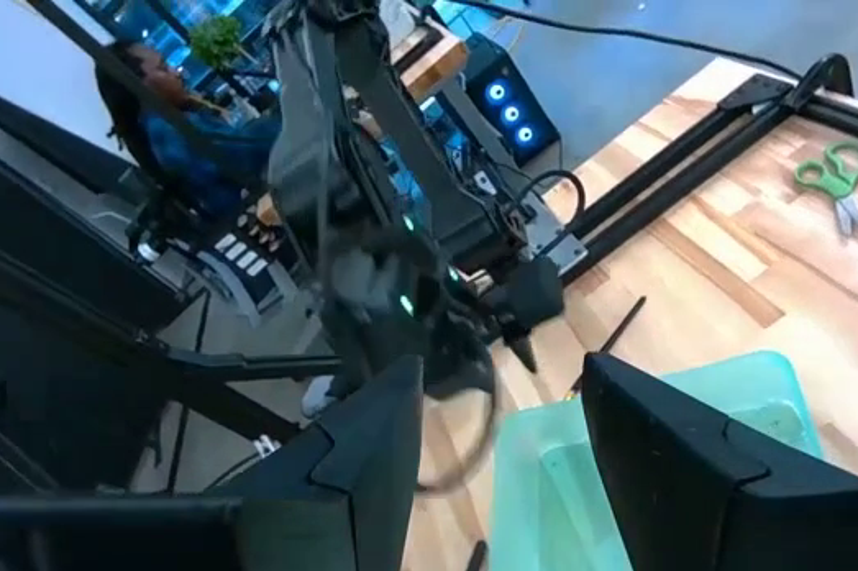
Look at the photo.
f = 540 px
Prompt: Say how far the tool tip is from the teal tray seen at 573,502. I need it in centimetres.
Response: 42.8 centimetres

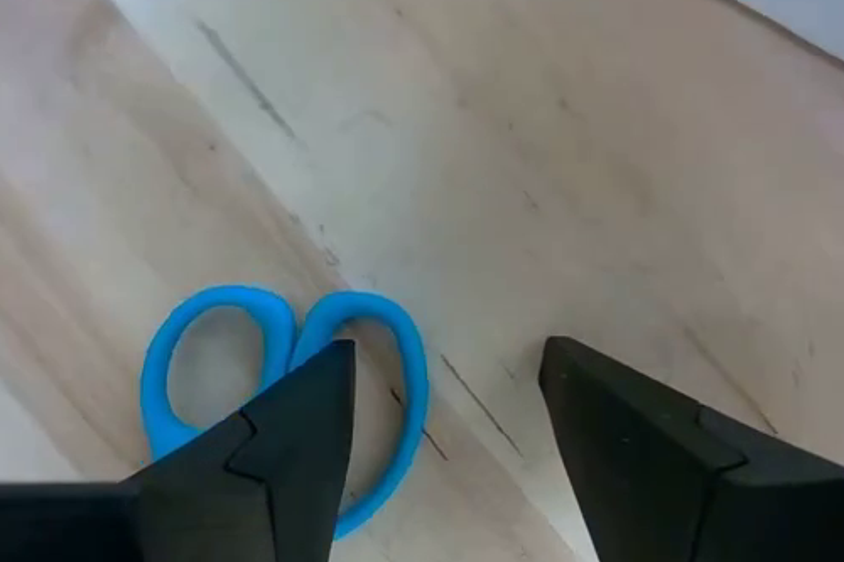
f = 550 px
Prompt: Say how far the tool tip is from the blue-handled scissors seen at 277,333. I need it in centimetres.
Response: 3.7 centimetres

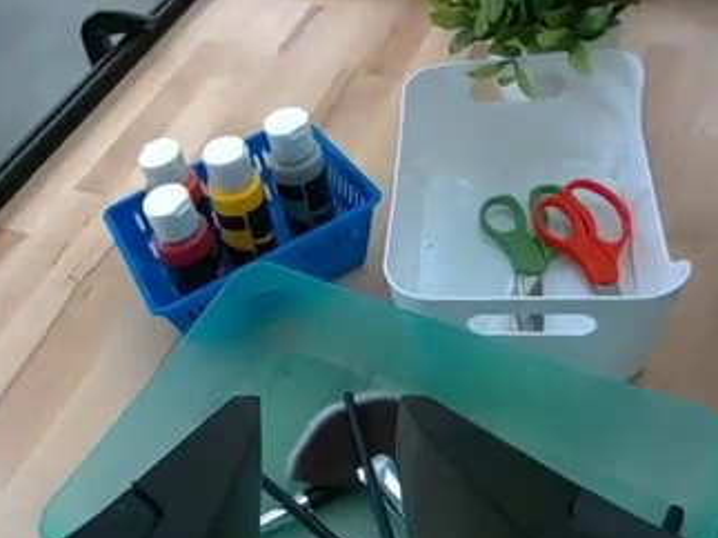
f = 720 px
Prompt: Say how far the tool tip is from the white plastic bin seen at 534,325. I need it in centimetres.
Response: 27.1 centimetres

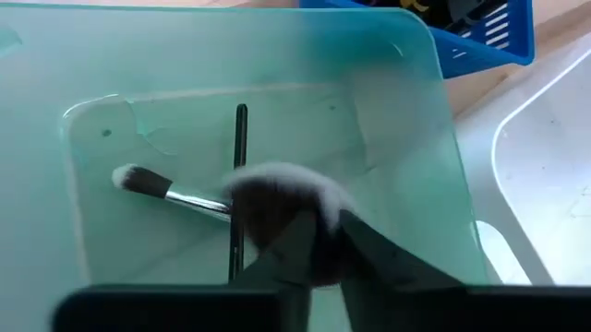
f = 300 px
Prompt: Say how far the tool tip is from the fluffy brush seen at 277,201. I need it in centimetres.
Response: 2.6 centimetres

